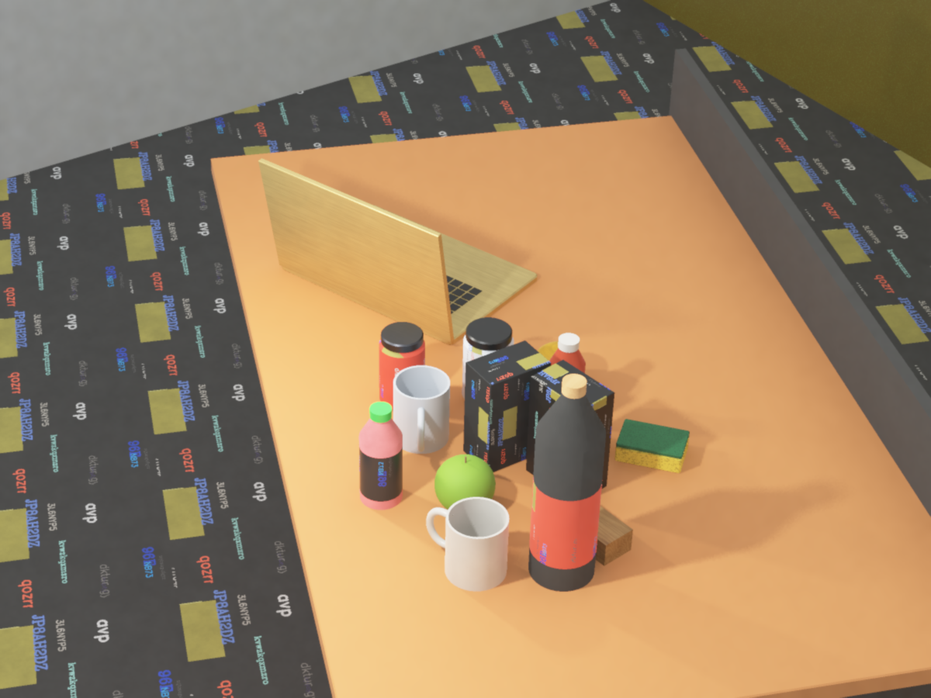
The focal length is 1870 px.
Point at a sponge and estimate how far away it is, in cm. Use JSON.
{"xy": [652, 445], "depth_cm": 264.5}
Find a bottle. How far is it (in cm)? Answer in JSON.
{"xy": [381, 459], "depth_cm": 251.6}
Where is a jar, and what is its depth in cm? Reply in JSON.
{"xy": [398, 354], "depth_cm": 268.6}
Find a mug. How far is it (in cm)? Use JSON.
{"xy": [473, 542], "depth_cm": 239.3}
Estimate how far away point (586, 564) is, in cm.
243.2
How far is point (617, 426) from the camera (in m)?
2.731
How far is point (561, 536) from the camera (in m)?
2.389
